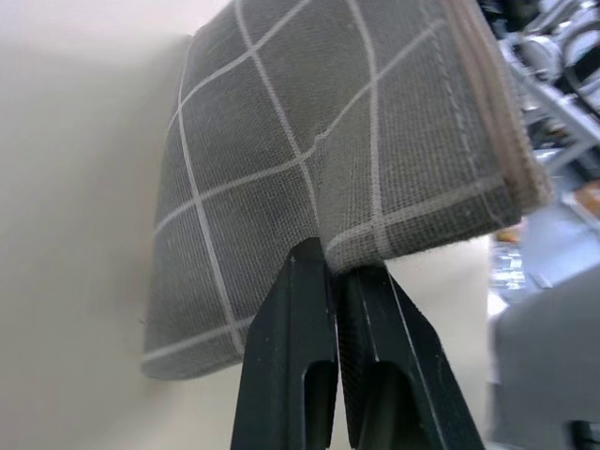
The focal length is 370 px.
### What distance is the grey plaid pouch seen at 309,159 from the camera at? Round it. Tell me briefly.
Around 11 centimetres.

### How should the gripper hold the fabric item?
Pinch its edge firmly

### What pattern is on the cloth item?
Pale checked lines on grey

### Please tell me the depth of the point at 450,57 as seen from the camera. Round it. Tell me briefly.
7 centimetres.

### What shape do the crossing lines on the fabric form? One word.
Squares

